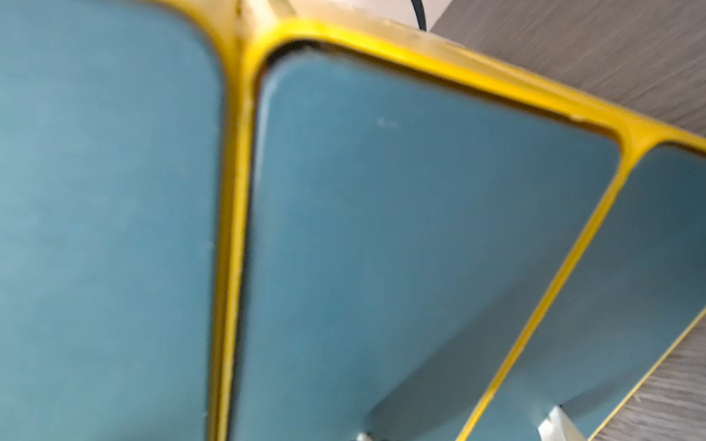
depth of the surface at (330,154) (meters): 0.05
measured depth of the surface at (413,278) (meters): 0.07
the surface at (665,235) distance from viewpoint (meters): 0.09
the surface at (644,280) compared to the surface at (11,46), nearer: surface at (11,46)
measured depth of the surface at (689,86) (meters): 0.13
